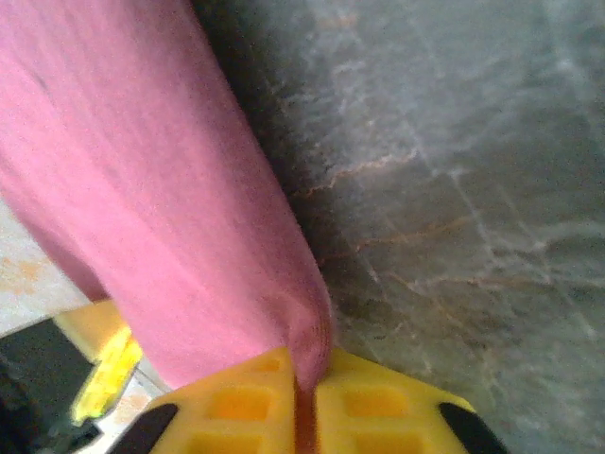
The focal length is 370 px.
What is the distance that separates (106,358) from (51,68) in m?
0.17

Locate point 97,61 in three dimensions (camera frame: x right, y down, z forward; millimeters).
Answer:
(-39, -30, 68)

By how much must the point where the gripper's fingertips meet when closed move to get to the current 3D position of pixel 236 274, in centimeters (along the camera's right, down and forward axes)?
(-1.6, -2.4, -1.1)

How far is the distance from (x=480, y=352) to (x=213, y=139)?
0.189 ft

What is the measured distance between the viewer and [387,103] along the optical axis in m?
0.05

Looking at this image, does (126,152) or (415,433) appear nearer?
(415,433)

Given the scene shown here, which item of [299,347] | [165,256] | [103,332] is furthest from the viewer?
[103,332]

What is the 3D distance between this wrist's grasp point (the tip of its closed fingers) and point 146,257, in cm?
6.4

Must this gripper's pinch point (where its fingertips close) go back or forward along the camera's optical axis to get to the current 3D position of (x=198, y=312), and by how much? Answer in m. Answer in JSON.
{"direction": "forward", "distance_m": 0.024}

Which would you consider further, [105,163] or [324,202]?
[105,163]

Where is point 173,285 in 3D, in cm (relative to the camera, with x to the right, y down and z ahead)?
(-4.3, 2.0, 11.9)

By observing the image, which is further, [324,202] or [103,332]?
[103,332]

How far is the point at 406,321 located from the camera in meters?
0.07

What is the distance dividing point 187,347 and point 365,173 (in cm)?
12.1

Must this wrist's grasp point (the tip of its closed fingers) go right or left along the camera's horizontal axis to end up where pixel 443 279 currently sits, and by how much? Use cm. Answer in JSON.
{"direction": "right", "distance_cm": 2.1}

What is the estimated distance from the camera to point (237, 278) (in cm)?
8.3

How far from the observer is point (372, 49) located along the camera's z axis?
0.04m

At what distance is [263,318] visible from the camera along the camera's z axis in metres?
0.09

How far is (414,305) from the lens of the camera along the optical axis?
0.07m

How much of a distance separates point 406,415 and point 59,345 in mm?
191

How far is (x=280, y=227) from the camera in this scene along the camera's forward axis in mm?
70

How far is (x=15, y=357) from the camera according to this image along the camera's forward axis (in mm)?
178

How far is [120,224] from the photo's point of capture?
0.381 ft

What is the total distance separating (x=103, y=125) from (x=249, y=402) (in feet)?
0.22

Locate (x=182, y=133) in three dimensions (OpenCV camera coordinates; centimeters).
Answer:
(-2.2, -1.6, 6.6)

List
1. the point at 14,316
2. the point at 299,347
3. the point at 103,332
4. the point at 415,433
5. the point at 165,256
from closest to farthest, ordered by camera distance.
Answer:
the point at 415,433, the point at 299,347, the point at 165,256, the point at 103,332, the point at 14,316

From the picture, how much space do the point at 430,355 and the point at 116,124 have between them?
79mm
